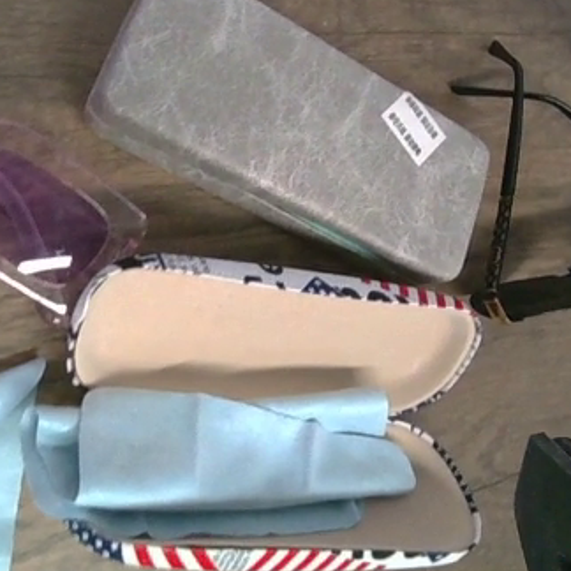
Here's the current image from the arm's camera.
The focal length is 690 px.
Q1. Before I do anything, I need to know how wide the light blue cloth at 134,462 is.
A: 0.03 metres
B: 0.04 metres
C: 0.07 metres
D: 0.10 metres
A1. B

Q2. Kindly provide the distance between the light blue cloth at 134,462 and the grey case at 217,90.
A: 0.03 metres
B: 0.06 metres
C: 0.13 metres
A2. C

